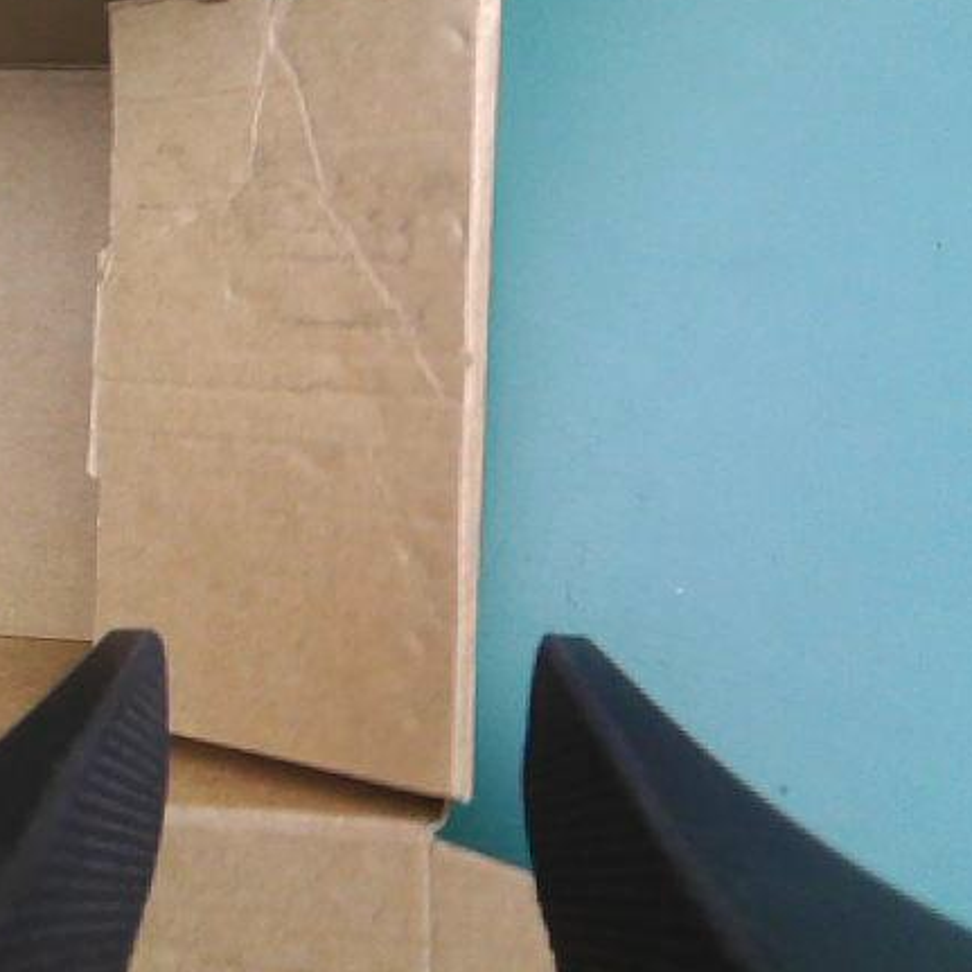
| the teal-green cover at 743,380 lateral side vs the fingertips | right |
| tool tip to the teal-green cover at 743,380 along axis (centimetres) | 22.2 |
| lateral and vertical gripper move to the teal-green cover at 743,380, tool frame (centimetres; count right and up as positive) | (12.3, -3.7) |
